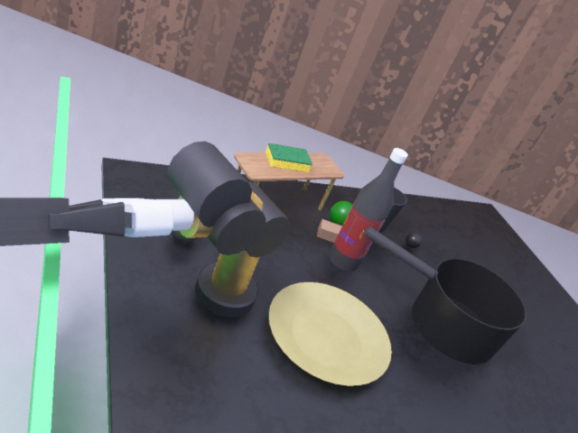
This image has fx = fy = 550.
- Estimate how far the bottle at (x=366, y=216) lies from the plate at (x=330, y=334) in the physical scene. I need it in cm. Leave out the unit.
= 26.2
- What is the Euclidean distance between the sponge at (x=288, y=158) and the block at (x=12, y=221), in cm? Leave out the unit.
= 74.5
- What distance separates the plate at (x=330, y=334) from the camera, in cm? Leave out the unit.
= 108.4
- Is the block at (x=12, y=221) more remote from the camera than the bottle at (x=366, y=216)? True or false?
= False
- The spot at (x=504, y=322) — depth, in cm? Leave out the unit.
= 122.4
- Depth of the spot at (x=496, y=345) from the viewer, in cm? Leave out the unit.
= 113.1
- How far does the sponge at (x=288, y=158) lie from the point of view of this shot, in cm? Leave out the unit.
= 129.7
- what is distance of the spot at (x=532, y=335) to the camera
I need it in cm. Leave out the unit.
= 131.0
